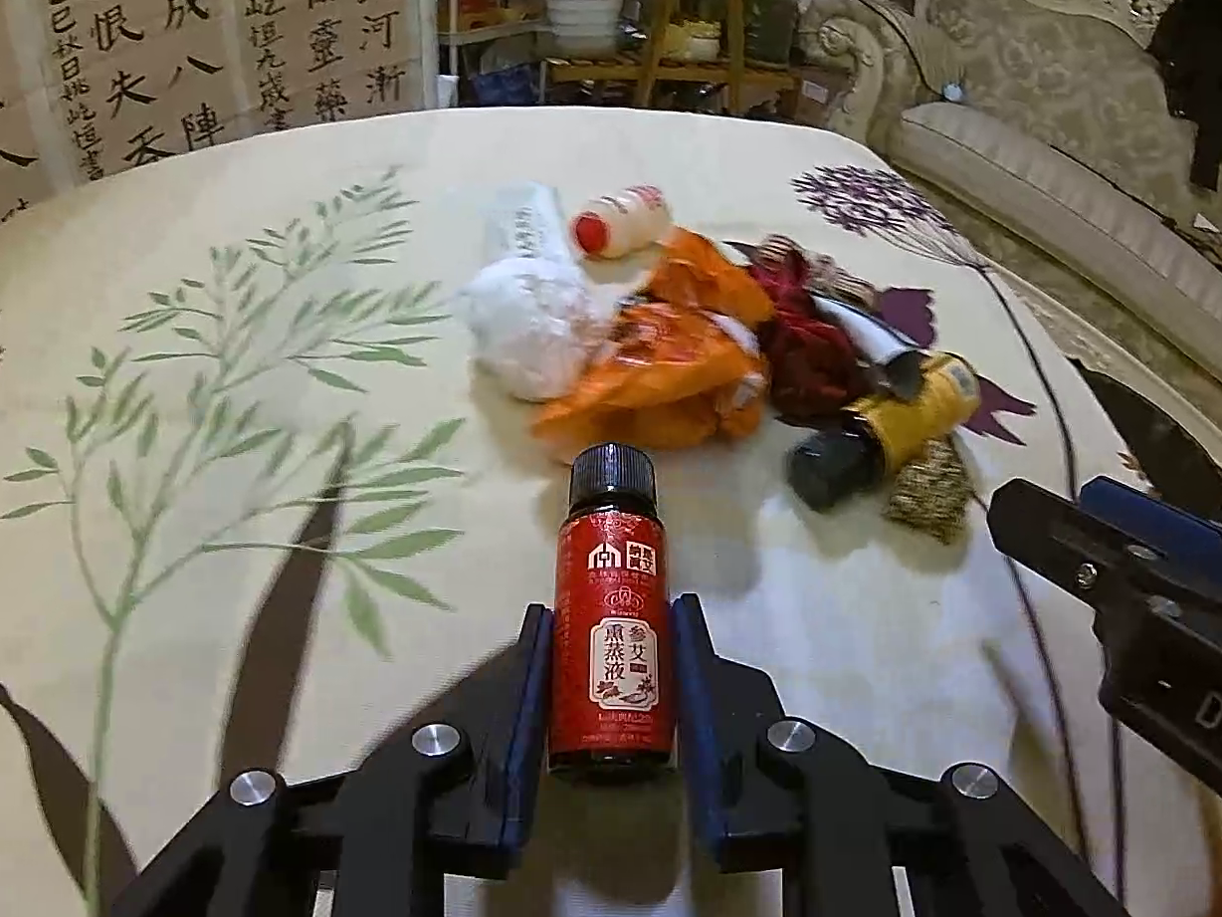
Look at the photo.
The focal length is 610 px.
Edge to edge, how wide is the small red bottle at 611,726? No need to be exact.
approximately 2 centimetres
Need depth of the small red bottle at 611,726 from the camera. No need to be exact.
approximately 10 centimetres
